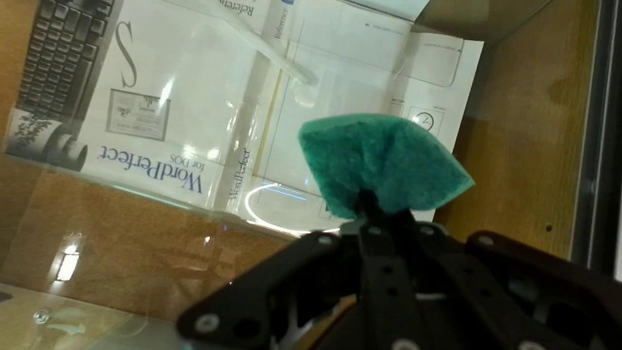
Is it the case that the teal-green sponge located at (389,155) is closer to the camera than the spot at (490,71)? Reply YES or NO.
YES

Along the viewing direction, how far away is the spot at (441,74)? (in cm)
About 36.2 cm

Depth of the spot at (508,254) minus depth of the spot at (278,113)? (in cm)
About -24.1 cm

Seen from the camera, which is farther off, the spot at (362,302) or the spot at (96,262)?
The spot at (96,262)

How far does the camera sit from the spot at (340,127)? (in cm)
About 15.2 cm

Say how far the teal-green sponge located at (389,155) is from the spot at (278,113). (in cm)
About 21.7 cm

